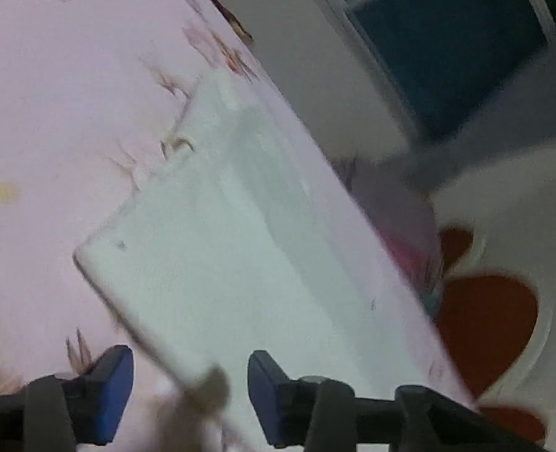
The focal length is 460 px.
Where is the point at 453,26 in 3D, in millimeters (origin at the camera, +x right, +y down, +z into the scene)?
(844, -910, 1877)

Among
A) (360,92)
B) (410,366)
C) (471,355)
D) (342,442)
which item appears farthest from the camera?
(360,92)

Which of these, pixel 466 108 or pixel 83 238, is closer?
pixel 83 238

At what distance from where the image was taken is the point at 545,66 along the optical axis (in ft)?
5.848

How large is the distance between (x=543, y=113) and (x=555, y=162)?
0.308 meters

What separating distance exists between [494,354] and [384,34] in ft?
4.594

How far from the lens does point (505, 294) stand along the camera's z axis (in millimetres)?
1663

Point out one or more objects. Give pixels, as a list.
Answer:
- cloth [234,252]

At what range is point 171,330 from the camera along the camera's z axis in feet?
0.573

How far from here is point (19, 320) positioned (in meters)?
0.118

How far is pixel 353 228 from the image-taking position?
22.10 inches

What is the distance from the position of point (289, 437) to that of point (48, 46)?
0.654 feet

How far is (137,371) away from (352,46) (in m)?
2.004

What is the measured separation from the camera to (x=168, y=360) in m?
0.165

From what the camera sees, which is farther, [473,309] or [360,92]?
[360,92]

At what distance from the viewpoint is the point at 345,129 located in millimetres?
2090

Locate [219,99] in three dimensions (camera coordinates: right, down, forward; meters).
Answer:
(-0.044, -0.100, 0.352)

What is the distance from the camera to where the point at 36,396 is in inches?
3.33
